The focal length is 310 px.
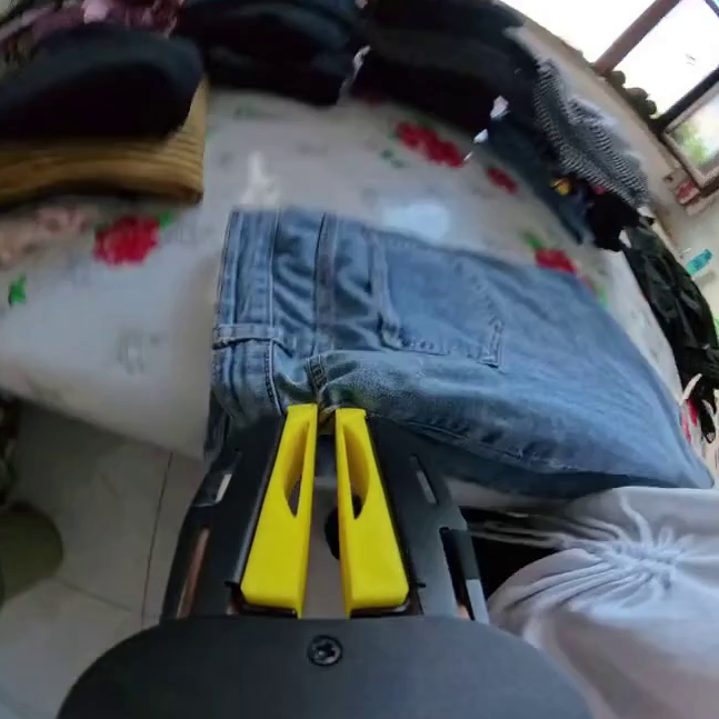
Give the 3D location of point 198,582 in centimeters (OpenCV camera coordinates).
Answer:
(-3.5, 4.8, 5.1)

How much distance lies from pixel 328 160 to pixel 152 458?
3.047ft

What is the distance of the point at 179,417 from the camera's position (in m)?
0.224

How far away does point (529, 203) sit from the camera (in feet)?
1.868

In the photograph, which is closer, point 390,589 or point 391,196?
point 390,589

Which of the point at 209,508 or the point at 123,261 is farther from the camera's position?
the point at 123,261

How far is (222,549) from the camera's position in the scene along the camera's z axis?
59mm

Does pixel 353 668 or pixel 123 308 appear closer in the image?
pixel 353 668

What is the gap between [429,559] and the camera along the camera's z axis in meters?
0.062

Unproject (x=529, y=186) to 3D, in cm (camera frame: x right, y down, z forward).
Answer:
(39.1, -40.8, 61.4)

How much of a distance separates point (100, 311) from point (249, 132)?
0.336 m

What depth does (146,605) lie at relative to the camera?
0.621 m

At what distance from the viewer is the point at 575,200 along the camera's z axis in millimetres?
558

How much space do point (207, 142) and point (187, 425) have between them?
380 millimetres

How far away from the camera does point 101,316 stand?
0.219 m

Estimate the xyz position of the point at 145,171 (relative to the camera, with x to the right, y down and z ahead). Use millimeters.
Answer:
(-203, -195, 236)

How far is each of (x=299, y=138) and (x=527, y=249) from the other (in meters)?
0.402

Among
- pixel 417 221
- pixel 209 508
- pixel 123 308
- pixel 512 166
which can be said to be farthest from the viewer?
pixel 512 166

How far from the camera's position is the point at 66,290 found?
214 millimetres

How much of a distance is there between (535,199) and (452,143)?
0.694 feet

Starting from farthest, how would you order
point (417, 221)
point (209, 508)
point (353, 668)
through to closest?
1. point (417, 221)
2. point (209, 508)
3. point (353, 668)

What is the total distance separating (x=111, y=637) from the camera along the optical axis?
520 millimetres

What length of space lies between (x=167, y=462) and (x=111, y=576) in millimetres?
436
